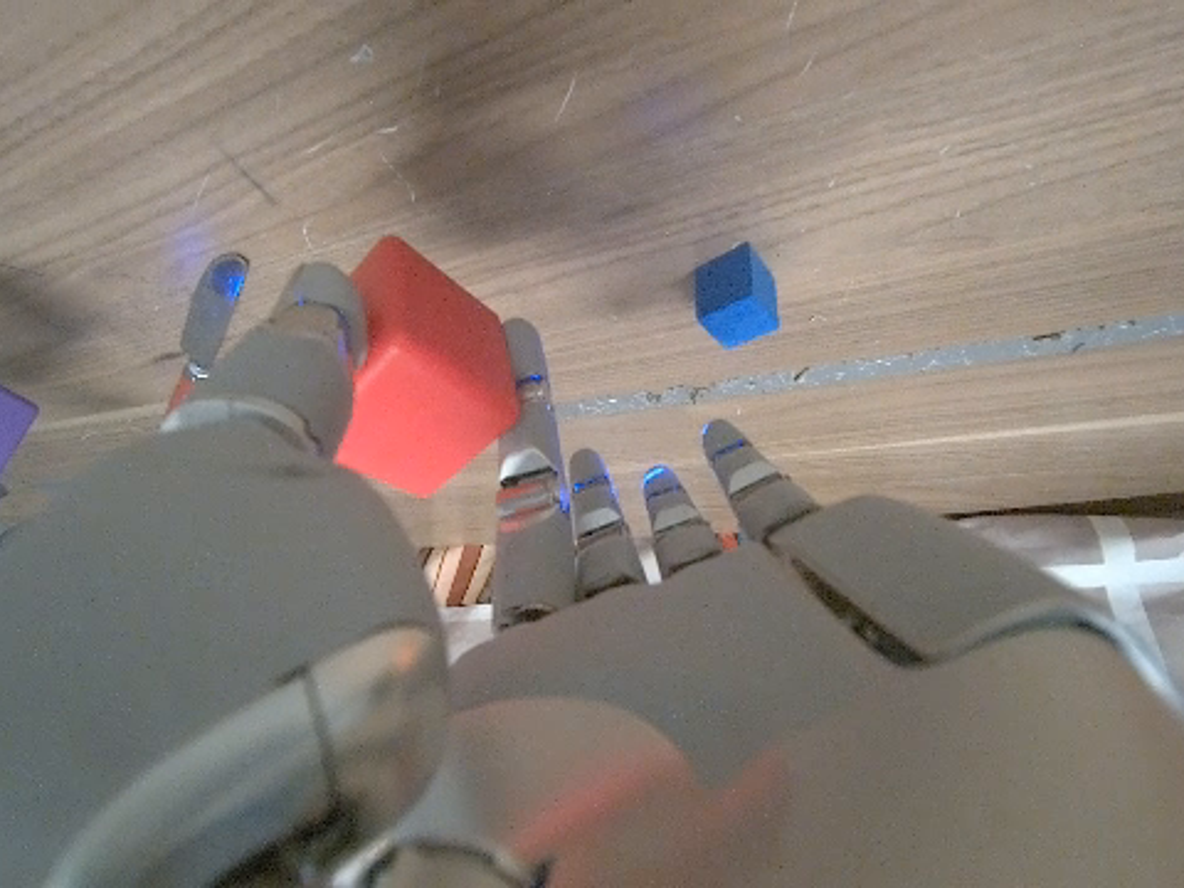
the blue cube @ 733,292 grasp width: 3.2 centimeters
camera-to-red block @ 415,371 distance: 12.6 centimeters
the blue cube @ 733,292 depth estimate: 21.5 centimeters
